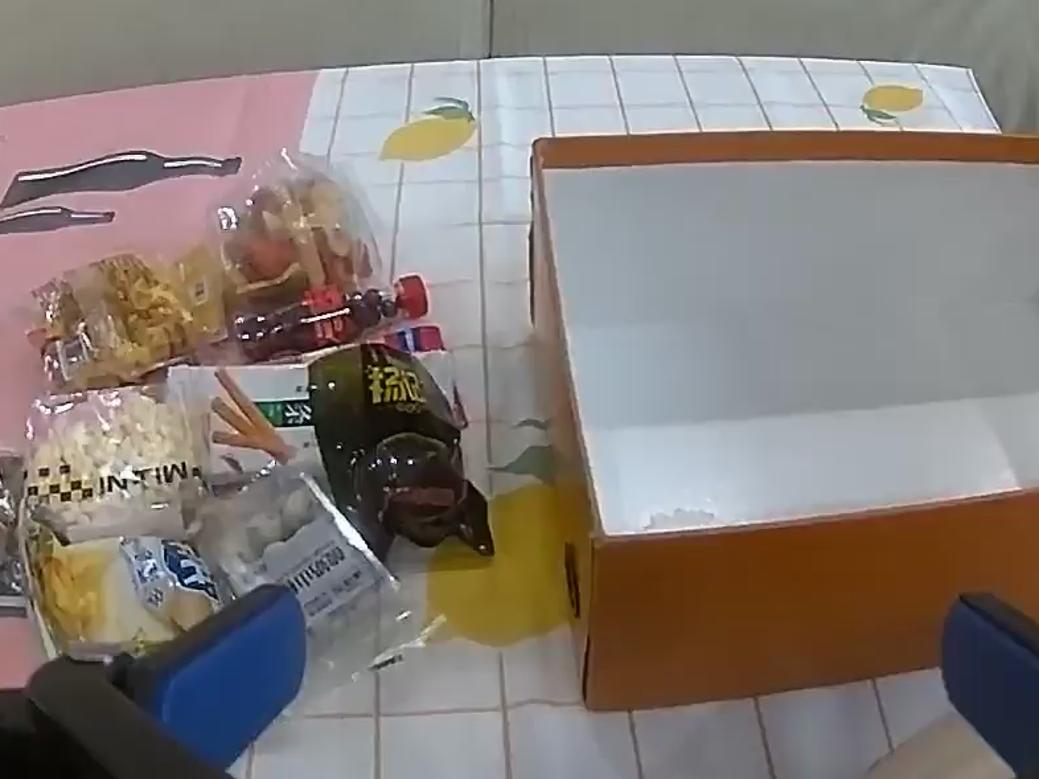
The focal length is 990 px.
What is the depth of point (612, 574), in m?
0.295
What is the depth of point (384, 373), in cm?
41.1
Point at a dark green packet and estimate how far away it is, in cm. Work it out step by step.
Location: (381, 417)
Endpoints: (357, 344), (425, 547)
Span in pixels = √((425 - 357)² + (547 - 344)²) = 214 px
Actual span ≈ 9.0 cm
Depth = focal length · actual span / span in pixels = 990 · 9.0 / 214 = 41.6 cm
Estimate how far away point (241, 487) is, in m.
0.415
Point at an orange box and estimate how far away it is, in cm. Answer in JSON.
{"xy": [858, 381], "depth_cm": 49.7}
